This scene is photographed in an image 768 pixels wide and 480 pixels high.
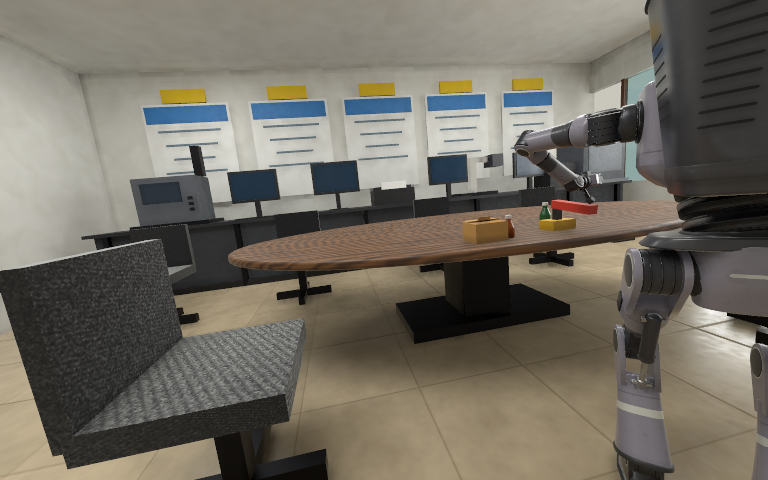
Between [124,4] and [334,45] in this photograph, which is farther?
[334,45]

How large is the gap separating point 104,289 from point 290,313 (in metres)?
1.939

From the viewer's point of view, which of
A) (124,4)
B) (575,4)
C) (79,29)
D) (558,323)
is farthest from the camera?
(575,4)

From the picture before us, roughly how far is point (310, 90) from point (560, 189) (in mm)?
4361

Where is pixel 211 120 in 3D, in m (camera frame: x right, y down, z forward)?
(-2.735, -1.895, 4.425)

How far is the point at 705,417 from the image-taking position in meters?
1.118

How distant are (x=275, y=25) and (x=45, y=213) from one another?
3637mm

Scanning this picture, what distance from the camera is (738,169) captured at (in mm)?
520

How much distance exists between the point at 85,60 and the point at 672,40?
6.026m

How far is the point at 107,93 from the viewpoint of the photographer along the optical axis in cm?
421.0

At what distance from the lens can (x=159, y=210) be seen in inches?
136.55

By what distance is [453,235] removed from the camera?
1.589 meters

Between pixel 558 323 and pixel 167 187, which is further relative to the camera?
pixel 167 187

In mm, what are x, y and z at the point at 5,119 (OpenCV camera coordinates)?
(-4207, -1339, 3102)

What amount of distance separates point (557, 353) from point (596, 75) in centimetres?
624.3

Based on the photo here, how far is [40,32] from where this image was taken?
10.442 ft

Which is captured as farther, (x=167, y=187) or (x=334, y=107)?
(x=334, y=107)

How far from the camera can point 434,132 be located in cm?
509.1

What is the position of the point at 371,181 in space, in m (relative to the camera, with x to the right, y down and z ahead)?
(-0.224, -1.050, 5.008)

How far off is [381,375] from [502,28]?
4844 mm

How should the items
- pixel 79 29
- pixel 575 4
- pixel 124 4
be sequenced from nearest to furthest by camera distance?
pixel 124 4 < pixel 79 29 < pixel 575 4

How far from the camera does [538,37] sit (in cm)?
436.9

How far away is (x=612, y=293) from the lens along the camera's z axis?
93.39 inches
